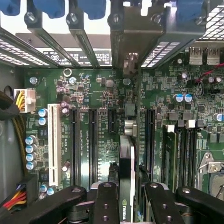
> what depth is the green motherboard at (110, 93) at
20.0 cm, roughly.
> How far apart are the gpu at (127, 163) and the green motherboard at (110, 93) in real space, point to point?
9.2 cm or so.
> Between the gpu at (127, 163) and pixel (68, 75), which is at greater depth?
Pixel (68, 75) is further away.
